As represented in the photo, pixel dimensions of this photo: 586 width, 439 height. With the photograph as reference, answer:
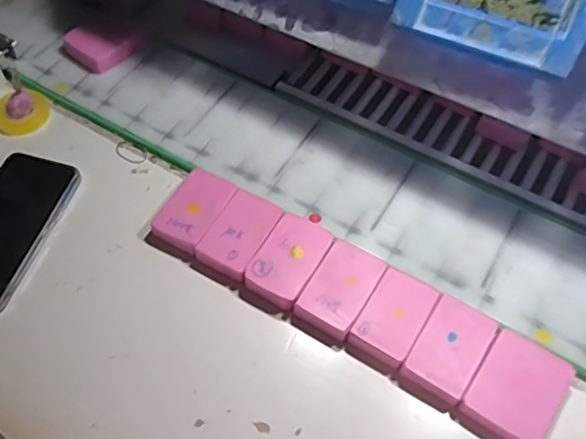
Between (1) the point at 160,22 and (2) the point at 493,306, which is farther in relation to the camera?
(1) the point at 160,22

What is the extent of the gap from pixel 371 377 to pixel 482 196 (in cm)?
19.3

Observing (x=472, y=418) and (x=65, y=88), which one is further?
(x=65, y=88)

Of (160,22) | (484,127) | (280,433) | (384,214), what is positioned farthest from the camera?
(160,22)

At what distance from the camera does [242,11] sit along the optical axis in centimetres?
47.4

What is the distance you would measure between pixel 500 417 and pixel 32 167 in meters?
0.42

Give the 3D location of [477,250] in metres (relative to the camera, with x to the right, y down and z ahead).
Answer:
(0.146, 0.026, 0.470)

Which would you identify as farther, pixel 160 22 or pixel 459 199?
pixel 160 22

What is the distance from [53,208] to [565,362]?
0.41 meters

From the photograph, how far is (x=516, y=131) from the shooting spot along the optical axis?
0.54 metres

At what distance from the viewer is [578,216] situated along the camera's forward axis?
508 mm

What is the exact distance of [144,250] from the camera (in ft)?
1.50

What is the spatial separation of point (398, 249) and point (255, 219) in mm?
118

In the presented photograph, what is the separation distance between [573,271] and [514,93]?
0.487ft

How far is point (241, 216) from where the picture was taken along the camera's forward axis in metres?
0.46

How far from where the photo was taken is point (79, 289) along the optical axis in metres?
0.43

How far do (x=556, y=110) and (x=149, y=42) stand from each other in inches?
15.18

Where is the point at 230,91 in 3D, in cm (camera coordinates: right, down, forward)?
(-6.2, -12.4, 55.7)

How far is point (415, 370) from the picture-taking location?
1.314ft

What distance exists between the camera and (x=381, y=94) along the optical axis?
1.889 feet

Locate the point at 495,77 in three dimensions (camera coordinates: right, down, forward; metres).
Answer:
(0.144, -0.102, 0.434)

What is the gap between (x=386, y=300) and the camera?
42.7 cm

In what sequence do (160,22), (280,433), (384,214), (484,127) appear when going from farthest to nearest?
(160,22)
(484,127)
(384,214)
(280,433)
